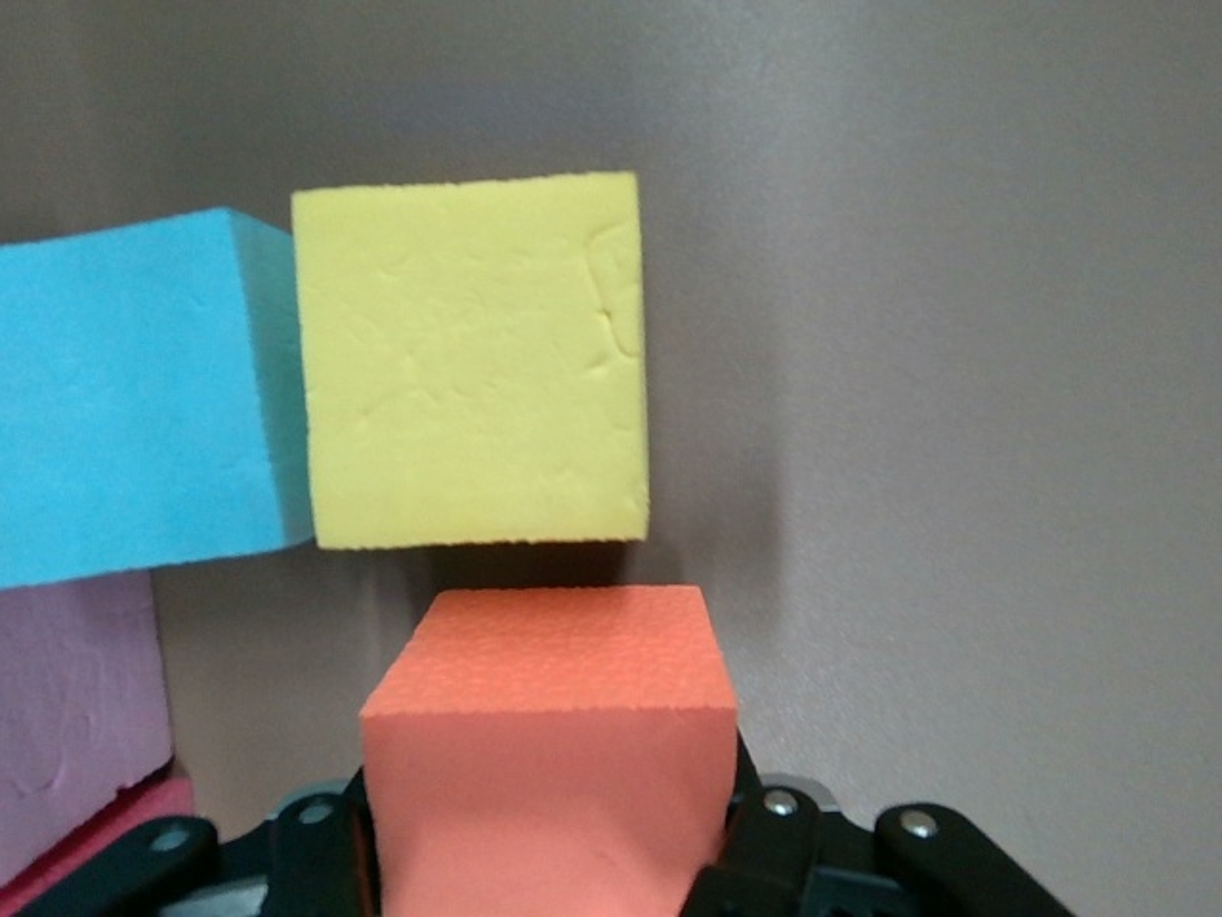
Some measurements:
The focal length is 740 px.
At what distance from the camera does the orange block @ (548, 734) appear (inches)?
roughly 4.3 in
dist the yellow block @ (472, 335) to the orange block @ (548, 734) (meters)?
roughly 0.065 m
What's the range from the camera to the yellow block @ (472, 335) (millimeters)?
roughly 125 mm
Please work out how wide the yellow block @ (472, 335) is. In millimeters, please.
roughly 58 mm
